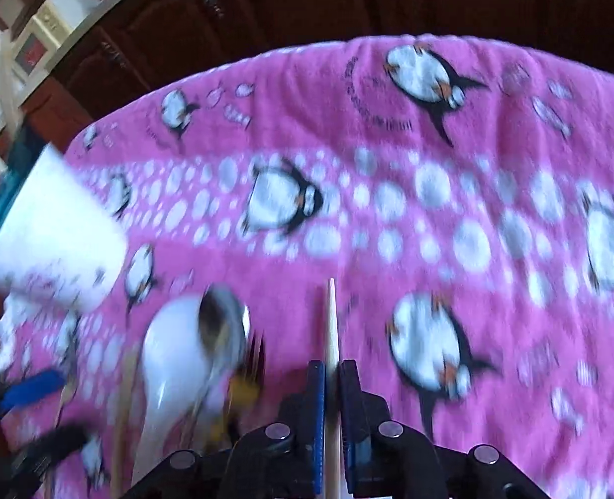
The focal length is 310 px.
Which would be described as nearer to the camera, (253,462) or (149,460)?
(253,462)

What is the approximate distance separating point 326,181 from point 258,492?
0.496ft

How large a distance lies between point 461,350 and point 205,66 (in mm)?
963

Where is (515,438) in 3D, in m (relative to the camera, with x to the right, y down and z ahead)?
(0.081, 0.071, 0.081)

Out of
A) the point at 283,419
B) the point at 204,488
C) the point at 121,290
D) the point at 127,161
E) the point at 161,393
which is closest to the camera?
the point at 204,488

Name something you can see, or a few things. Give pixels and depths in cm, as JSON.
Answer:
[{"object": "pink penguin-print cloth", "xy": [495, 149], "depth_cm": 12.7}, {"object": "single pale chopstick", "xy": [332, 317], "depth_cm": 13.1}]

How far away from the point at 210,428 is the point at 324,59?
21.3 cm

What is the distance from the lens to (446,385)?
0.340 ft

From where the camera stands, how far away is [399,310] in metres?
0.126

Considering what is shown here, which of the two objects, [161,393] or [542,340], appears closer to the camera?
[542,340]

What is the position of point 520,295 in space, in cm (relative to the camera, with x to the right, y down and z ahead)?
(9.2, 1.7, 10.9)

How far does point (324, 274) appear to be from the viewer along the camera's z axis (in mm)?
147

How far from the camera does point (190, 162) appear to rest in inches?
8.85

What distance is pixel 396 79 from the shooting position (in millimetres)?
143

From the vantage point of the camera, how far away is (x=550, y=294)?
103 millimetres

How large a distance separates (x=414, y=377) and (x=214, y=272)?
0.121m

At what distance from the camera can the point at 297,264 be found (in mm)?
155

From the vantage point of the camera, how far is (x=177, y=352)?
0.488ft
